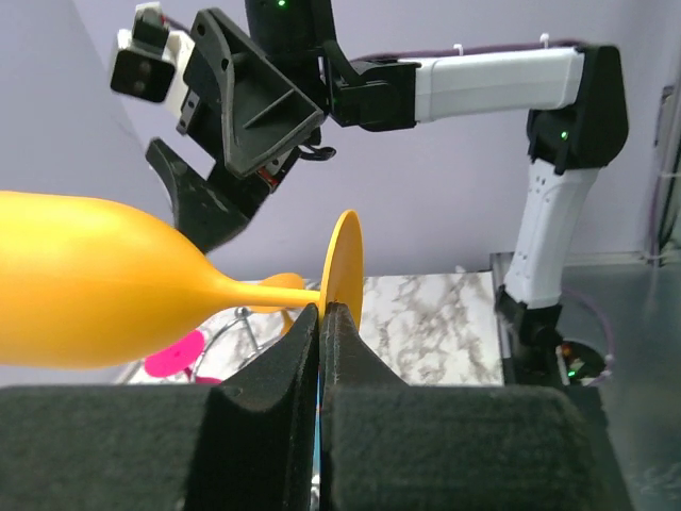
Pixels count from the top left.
camera to pixel (113,196) distance pls
86.2 cm
Which one is more distant from the lens: pixel (463,185) or pixel (380,247)?
Pixel (380,247)
Please estimate how far pixel (463,185) lies from pixel (113,196).
72.2 cm
Does pixel (138,251) appear deeper in the image than pixel (81,72)? Yes or no?
No
Find the distance between pixel (427,256) and the camera.
95.4 cm
Has pixel (487,162) got more than 43 cm of space between it and the camera? Yes or no?
Yes
